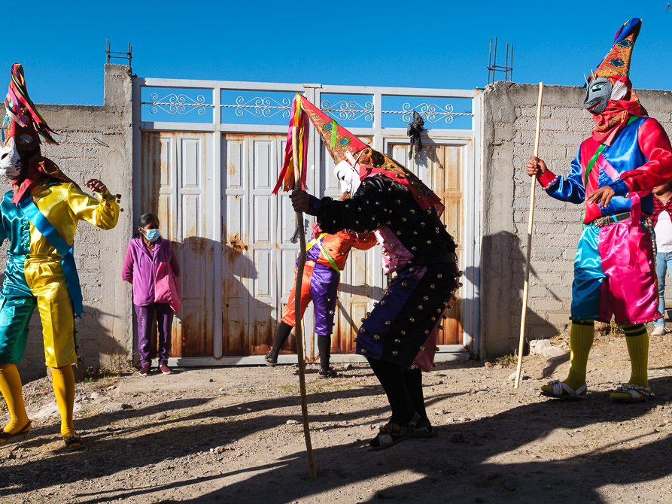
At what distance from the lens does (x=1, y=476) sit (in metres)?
3.42

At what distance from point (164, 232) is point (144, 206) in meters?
0.35

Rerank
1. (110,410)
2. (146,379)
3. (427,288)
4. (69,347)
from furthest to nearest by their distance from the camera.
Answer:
(146,379), (110,410), (69,347), (427,288)

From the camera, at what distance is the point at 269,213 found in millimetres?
6626

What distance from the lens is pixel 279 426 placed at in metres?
4.19

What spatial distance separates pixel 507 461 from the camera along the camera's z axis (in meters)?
3.19

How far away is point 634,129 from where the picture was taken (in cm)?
398

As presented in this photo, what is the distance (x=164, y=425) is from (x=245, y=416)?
2.05ft

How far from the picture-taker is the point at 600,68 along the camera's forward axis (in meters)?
4.22

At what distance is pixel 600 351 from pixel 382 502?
13.4ft

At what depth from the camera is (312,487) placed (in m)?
2.91

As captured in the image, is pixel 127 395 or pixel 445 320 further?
pixel 445 320

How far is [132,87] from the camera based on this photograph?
247 inches

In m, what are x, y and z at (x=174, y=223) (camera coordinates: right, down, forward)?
(-1.81, -0.31, 6.42)

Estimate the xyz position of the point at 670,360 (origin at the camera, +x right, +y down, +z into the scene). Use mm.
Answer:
(3133, 1018, 5516)

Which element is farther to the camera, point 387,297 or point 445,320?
point 445,320

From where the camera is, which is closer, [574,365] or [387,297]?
[387,297]

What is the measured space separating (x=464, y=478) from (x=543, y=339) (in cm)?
431

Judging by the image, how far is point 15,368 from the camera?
392cm

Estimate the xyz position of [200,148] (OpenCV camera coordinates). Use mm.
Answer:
(-1525, -1164, 6485)

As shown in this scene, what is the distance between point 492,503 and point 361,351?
3.24 ft

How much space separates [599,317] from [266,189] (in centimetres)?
384

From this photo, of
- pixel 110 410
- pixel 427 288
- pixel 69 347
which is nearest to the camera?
pixel 427 288
